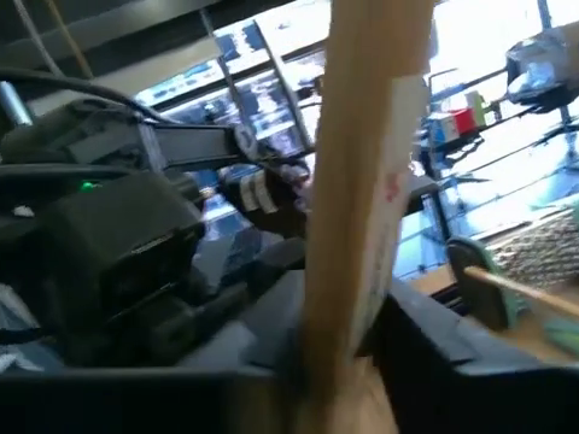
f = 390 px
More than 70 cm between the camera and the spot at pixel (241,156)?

Nope.

